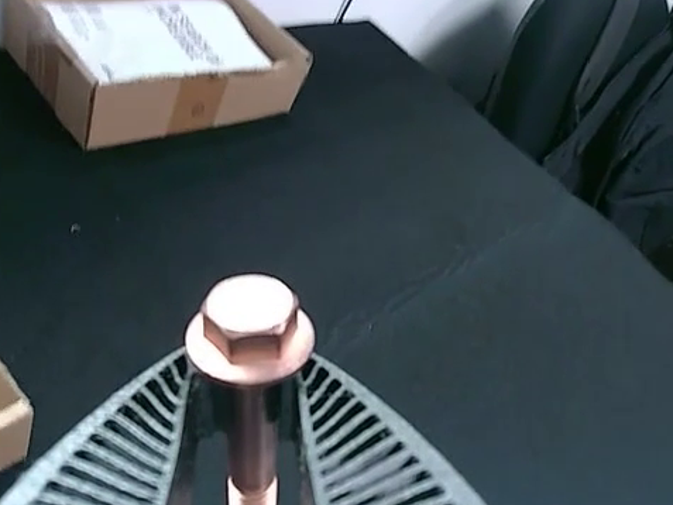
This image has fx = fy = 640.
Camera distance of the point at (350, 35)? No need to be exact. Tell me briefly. It's 87 centimeters away.
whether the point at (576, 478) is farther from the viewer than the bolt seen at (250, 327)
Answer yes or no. yes
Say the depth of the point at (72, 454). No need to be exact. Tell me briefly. Maybe 9 centimeters.
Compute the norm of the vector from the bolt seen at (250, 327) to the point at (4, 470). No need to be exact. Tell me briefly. Best guess: 27 centimeters.
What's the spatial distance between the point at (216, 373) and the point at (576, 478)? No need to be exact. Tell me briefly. approx 39 centimeters
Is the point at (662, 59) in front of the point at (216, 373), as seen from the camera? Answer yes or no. no
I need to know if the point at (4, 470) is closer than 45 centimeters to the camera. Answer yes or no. yes
